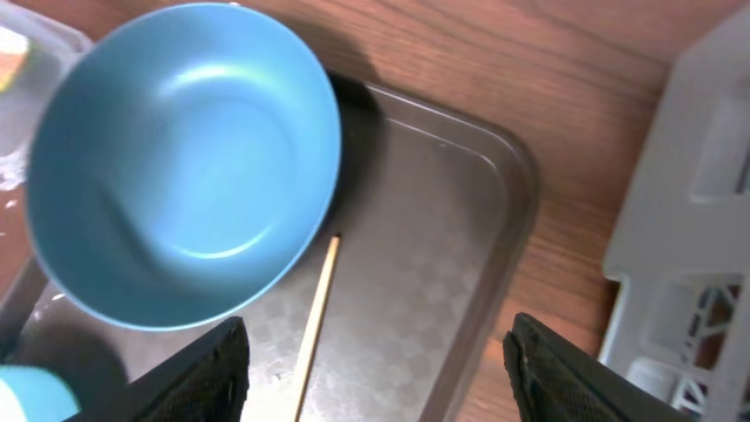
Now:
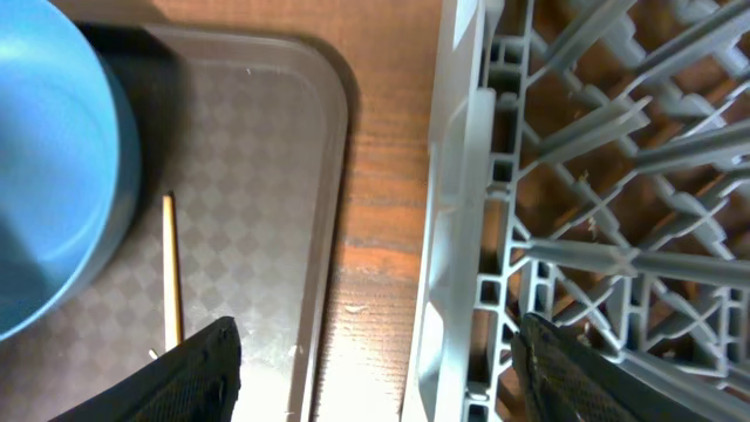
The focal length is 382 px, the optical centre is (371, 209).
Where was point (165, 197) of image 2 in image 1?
[334, 237]
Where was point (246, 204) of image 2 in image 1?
[406, 267]
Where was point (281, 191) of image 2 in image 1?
[444, 265]
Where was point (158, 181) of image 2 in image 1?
[332, 219]
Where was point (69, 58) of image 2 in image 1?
[294, 92]
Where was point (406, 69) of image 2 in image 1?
[594, 186]
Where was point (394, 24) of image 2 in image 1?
[593, 140]
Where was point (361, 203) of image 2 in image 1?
[518, 301]
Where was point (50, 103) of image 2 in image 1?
[257, 122]
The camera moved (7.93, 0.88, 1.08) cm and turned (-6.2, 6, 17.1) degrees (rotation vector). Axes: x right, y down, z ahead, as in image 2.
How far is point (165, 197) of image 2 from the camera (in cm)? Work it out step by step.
In image 1: (334, 237)
Lens distortion: small
Corrected for the turn = (334, 237) rotated by (6.2, -6, -17.1) degrees = (298, 212)
Shift in x = 298 − 165 = 133 px
Pixels from centre = 298 − 371 = -73 px
Depth = (focal length × move right − pixels from centre × move ahead) / shift = (382 × 7.93 − (-73) × 1.08) / 133 = (3029.26 − (-78.84)) / 133 = 3108.1 / 133 = 23.4 cm
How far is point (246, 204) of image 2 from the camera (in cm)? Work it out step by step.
In image 1: (406, 267)
Lens distortion: small
Corrected for the turn = (406, 267) rotated by (6.2, -6, -17.1) degrees = (375, 219)
Shift in x = 375 − 246 = 129 px
Pixels from centre = 375 − 371 = 4 px
Depth = (focal length × move right − pixels from centre × move ahead) / shift = (382 × 7.93 − 4 × 1.08) / 129 = (3029.26 − 4.32) / 129 = 3024.94 / 129 = 23.4 cm
